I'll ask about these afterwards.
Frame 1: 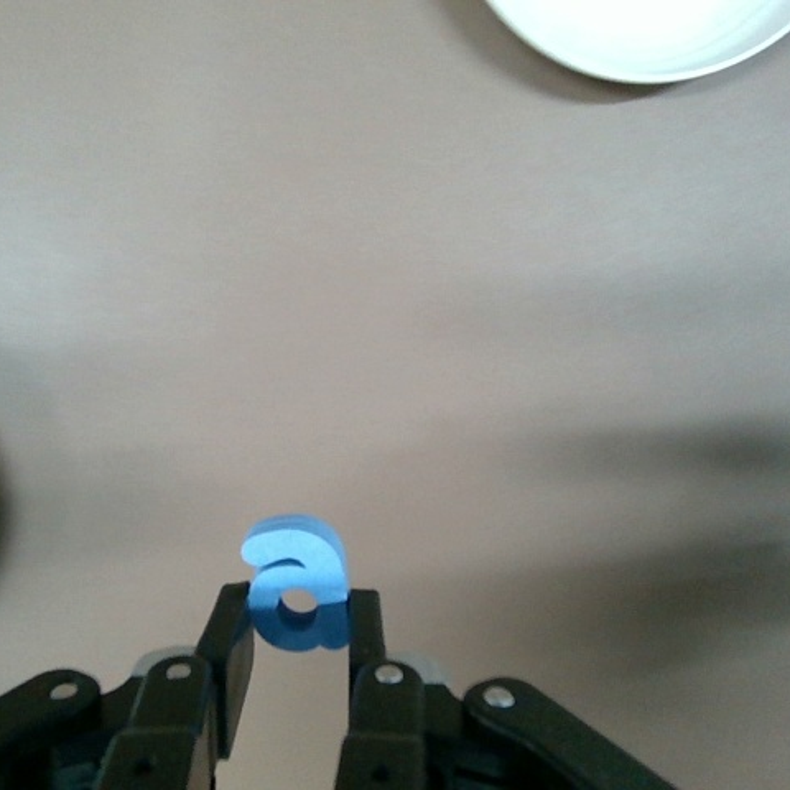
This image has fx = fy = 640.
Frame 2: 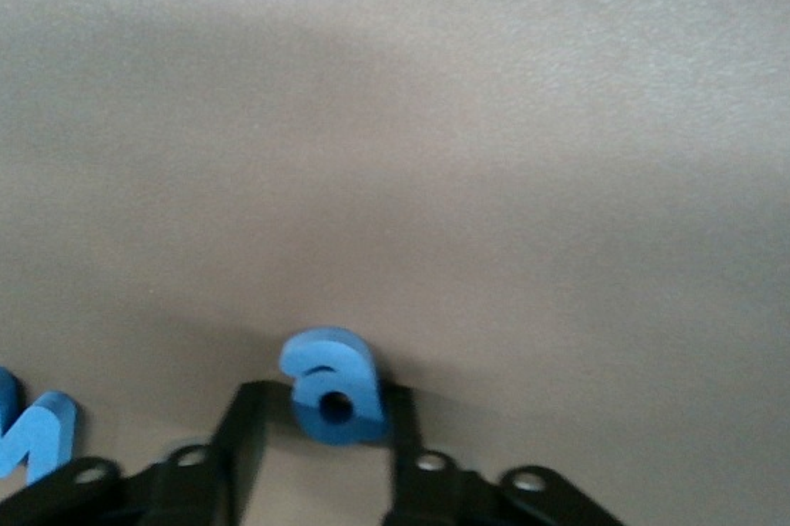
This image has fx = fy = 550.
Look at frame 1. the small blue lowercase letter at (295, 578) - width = 0.023 meters
